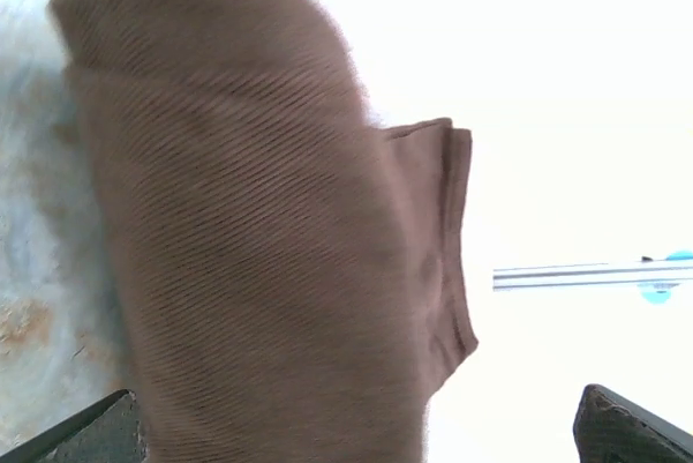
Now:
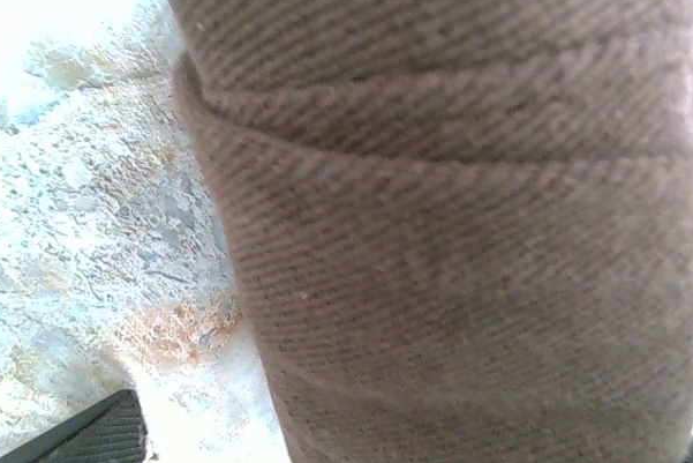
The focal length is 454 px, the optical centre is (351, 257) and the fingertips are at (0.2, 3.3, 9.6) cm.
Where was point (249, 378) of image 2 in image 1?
[38, 386]
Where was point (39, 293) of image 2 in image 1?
out of view
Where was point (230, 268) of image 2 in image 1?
[24, 282]
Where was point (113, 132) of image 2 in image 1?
out of view
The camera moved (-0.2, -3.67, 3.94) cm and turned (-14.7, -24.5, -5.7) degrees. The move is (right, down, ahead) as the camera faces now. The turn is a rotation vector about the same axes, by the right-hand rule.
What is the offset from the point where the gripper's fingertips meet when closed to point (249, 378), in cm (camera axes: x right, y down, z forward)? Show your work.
In image 1: (38, 386)
Lens distortion: small
Corrected for the turn = (38, 386) rotated by (14.7, 24.5, 5.7) degrees = (272, 237)
Parallax in y = 237 - 378 = -141 px
Pixels from centre = 237 - 257 = -20 px
Depth = (focal length · move down - pixels from centre · move ahead) / parallax = (454 · (-3.67) - (-20) · 3.94) / (-141) = (-1666.18 - (-78.8)) / (-141) = -1587.38 / (-141) = 11.3 cm
Right of the camera = (x - centre x) · depth / focal length = (249 - 351) · 11.3 / 454 = -2.5 cm
Down from the camera = (y - centre y) · depth / focal length = (378 - 257) · 11.3 / 454 = 3.0 cm
From the fingertips = (right, down, depth) - fingertips = (-2.5, 3.0, 11.3) - (0.2, 3.3, 9.6) = (-2.7, -0.3, 1.7) cm
Between the fingers? no
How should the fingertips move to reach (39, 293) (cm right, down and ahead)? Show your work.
In image 1: out of view, so can't triangulate
Depth by eye ≈ 8.3 cm
Right of the camera = (x - centre x) · depth / focal length = (39 - 351) · 8.3 / 454 = -5.7 cm
Down from the camera = (y - centre y) · depth / focal length = (293 - 257) · 8.3 / 454 = 0.7 cm
From the fingertips = (right, down, depth) - fingertips = (-5.7, 0.7, 8.3) - (0.2, 3.3, 9.6) = (-5.9, -2.6, -1.3) cm
Between the fingers? no
